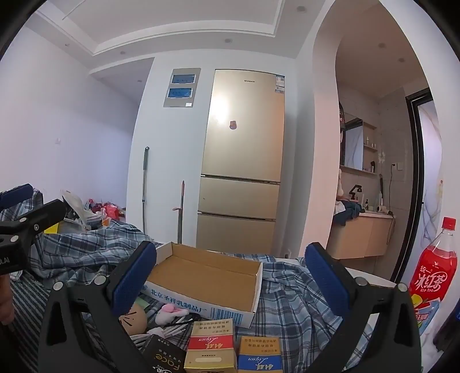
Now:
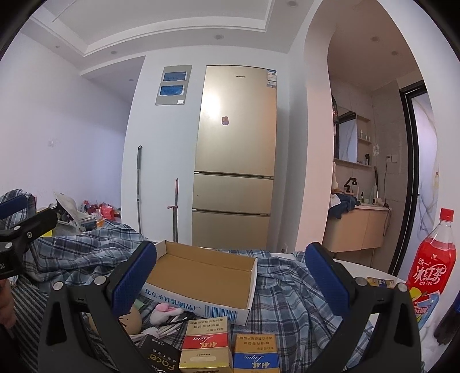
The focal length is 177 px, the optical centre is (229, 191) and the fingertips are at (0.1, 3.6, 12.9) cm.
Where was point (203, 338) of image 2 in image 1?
[209, 339]
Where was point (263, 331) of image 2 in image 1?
[267, 334]
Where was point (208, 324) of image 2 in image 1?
[214, 326]
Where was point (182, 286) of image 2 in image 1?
[188, 288]
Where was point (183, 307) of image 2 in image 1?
[188, 309]
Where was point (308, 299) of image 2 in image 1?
[312, 304]
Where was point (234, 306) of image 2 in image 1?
[240, 308]
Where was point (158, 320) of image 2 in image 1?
[164, 320]
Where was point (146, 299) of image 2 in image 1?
[151, 299]
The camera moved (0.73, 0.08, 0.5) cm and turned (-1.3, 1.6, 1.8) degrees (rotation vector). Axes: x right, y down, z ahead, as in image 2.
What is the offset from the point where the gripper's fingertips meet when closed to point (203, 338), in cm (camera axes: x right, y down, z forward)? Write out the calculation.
Same point in image 1: (209, 339)
Lens distortion: too large to triangulate
Depth by eye: about 15.8 cm
Right of the camera: about -3.1 cm
Down from the camera: about 17.9 cm
Offset = (right, down, depth) - fingertips = (-3.1, 17.9, 15.8) - (0.1, 3.6, 12.9) = (-3.2, 14.3, 2.9) cm
Is that point where the fingertips would close? no
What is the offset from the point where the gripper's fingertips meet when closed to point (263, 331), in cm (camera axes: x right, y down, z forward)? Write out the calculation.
Same point in image 1: (267, 334)
Lens distortion: too large to triangulate
Depth by eye: about 20.3 cm
Right of the camera: about 5.2 cm
Down from the camera: about 21.2 cm
Offset = (right, down, depth) - fingertips = (5.2, 21.2, 20.3) - (0.1, 3.6, 12.9) = (5.1, 17.6, 7.4) cm
Is that point where the fingertips would close? no
